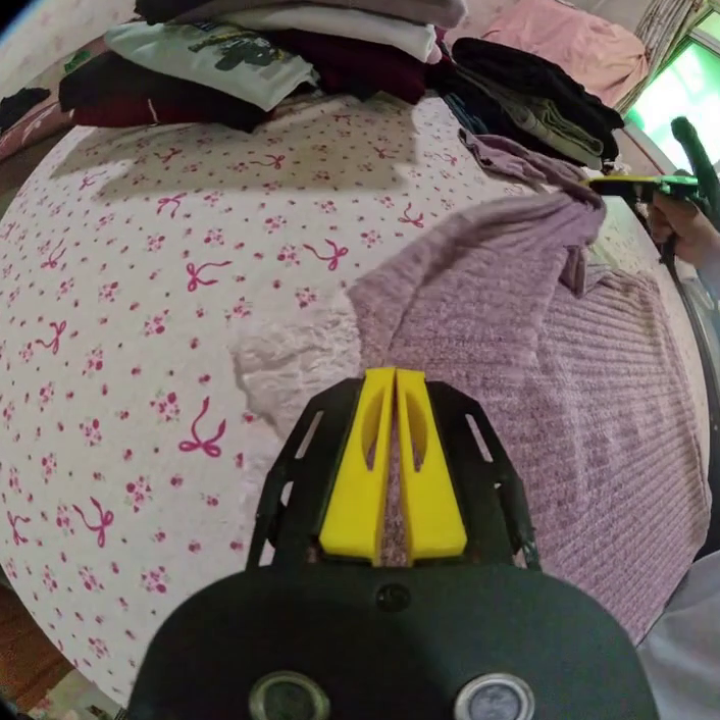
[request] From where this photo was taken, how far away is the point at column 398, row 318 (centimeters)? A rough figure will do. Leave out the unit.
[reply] 20
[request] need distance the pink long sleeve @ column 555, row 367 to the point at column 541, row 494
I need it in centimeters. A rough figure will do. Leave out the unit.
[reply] 11
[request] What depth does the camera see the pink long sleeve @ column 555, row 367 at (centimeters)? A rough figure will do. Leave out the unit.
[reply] 22
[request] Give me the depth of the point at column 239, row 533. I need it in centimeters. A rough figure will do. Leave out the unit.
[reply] 14
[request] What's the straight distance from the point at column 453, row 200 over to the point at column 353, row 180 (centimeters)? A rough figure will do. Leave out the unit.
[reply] 11
